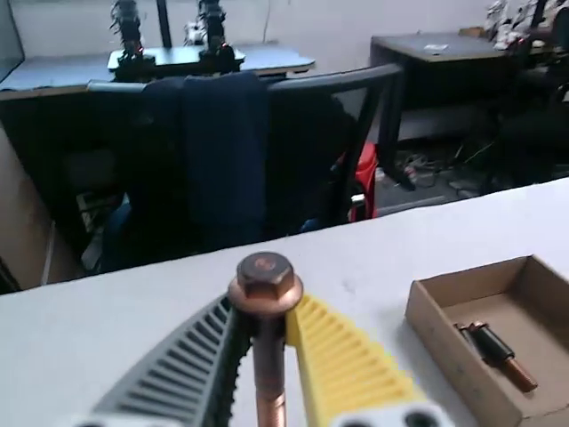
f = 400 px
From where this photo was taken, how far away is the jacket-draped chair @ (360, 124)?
The camera is 0.748 m from the jacket-draped chair @ (360, 124).
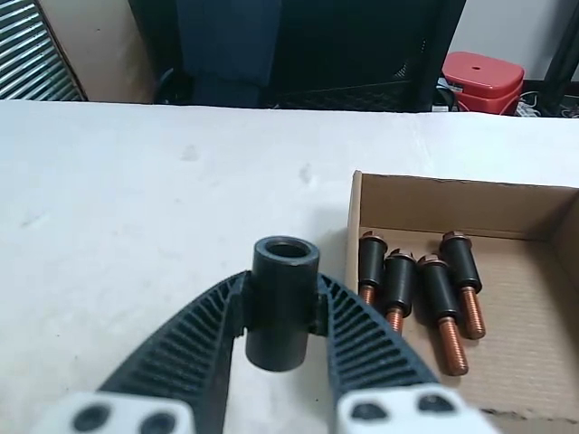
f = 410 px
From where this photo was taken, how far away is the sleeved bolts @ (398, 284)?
The camera is 0.241 m from the sleeved bolts @ (398, 284).
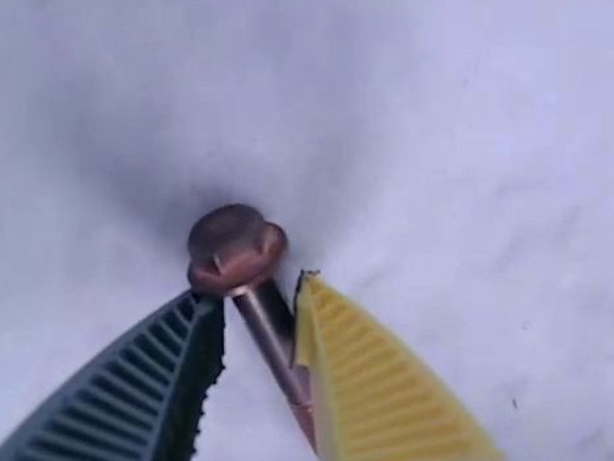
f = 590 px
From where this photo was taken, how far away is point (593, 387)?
The camera is 0.157 m from point (593, 387).
